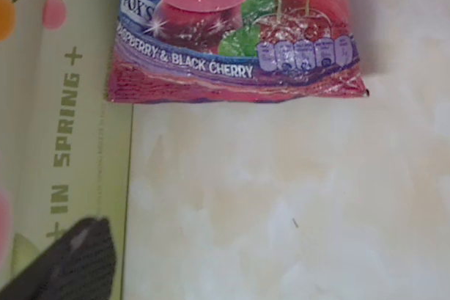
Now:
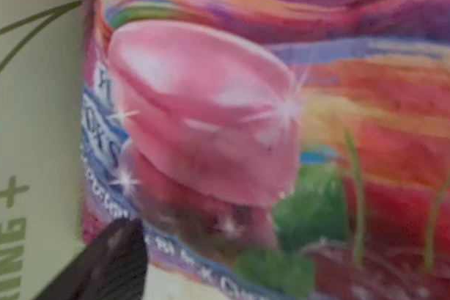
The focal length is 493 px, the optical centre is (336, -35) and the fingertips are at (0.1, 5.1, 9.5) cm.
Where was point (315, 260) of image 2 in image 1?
[260, 26]
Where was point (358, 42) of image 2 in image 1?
out of view
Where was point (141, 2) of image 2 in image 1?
out of view
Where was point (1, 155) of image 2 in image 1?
[69, 33]
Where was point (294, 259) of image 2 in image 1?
[250, 28]
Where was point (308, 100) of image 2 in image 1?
out of view
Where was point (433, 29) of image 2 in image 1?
out of view
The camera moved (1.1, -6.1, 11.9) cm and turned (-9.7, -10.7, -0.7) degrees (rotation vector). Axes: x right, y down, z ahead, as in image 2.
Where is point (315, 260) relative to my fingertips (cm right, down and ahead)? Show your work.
In image 1: (260, 26)
Lens distortion: small
Without the rotation = (260, 26) rotated by (9.7, 10.7, 0.7) degrees = (353, -59)
Shift in y = -59 − 260 = -319 px
Pixels from centre = -59 − (-35) = -24 px
Depth = (focal length × move down − pixels from centre × move ahead) ÷ shift = (493 × (-6.1) − (-24) × 11.9) ÷ (-319) = (-3007.3 − (-285.6)) ÷ (-319) = -2721.7 ÷ (-319) = 8.5 cm
Right of the camera ≈ -0.4 cm
Down from the camera ≈ 4.8 cm
Offset = (right, down, depth) − fingertips = (-0.4, 4.8, 8.5) − (0.1, 5.1, 9.5) = (-0.5, -0.3, -1.0) cm
Would the fingertips close on that exact spot? yes
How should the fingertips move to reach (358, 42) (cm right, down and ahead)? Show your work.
In image 1: out of view, so can't triangulate
Estimated depth ≈ 8.4 cm
Right of the camera = (x − centre x) × depth ÷ focal length = (358 − 336) × 8.4 ÷ 493 = 0.4 cm
Down from the camera = (y − centre y) × depth ÷ focal length = (42 − (-35)) × 8.4 ÷ 493 = 1.3 cm
Offset = (right, down, depth) − fingertips = (0.4, 1.3, 8.4) − (0.1, 5.1, 9.5) = (0.3, -3.8, -1.1) cm
Would the fingertips close on that exact spot? no
